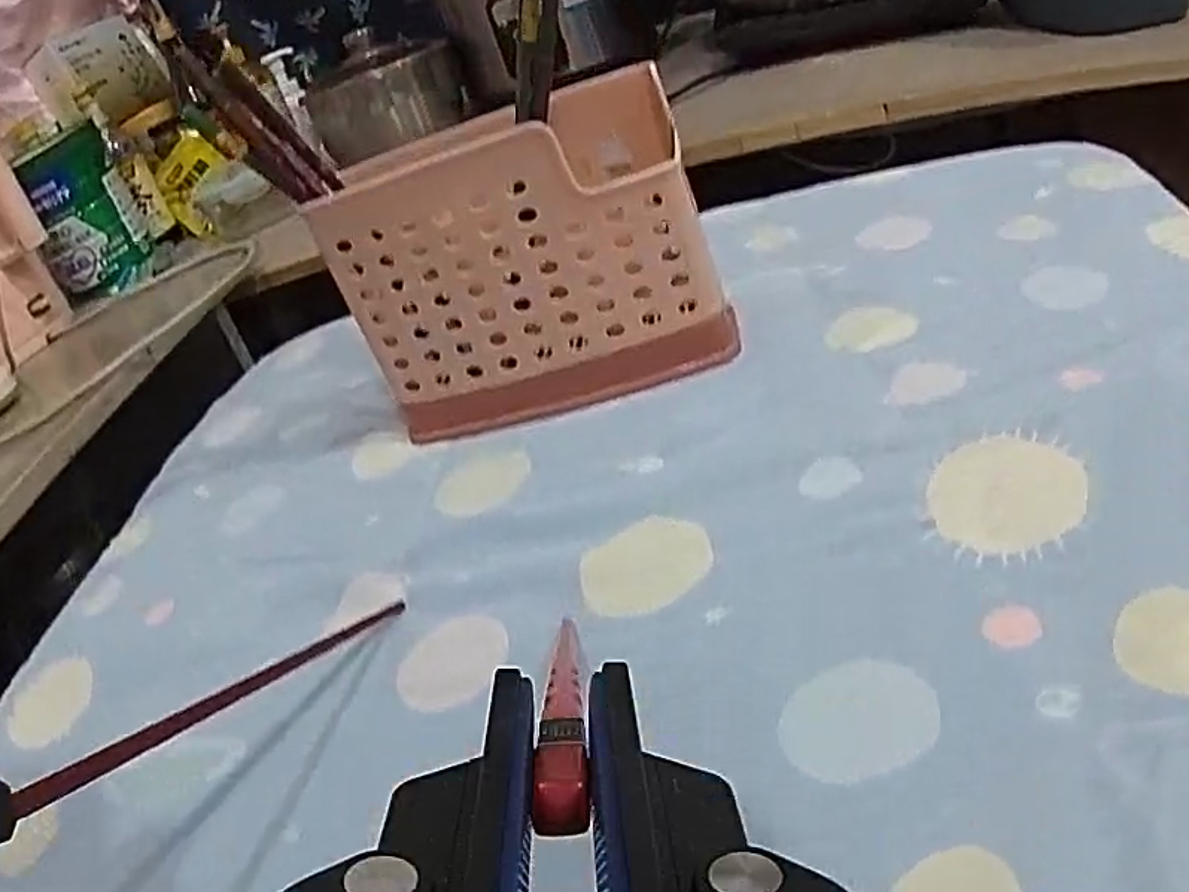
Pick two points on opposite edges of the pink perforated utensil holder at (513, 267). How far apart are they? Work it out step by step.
Actual size ≈ 18.2 cm
Opposite edges: (354, 321), (695, 207)
Apparent size = √((695 - 354)² + (321 - 207)²) = 360 px
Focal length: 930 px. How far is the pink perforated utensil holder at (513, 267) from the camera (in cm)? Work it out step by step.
Distance = focal length × actual size / apparent size = 930 × 18.2 / 360 = 47.0 cm
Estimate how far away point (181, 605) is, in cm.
44.9
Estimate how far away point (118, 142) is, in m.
1.035
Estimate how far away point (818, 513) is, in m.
0.338
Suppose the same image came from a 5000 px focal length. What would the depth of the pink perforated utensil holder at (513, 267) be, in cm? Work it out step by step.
Distance = focal length × actual size / apparent size = 5000 × 18.2 / 360 = 252.8 cm
